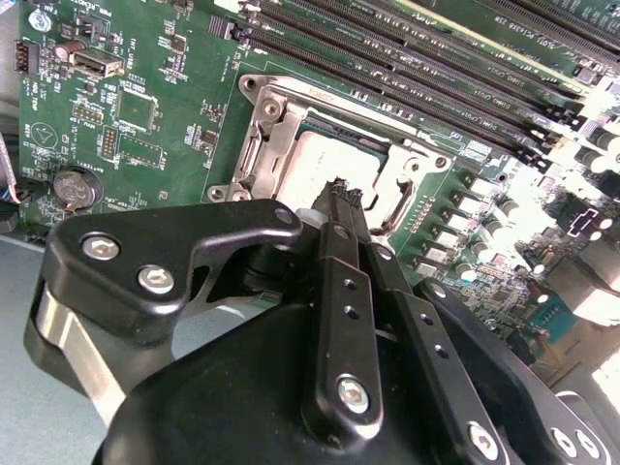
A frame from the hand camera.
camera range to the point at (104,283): 66 mm
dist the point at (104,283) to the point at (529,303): 229 mm
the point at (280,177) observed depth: 180 mm
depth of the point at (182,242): 83 mm
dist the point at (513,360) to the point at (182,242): 89 mm
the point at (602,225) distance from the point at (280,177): 155 mm
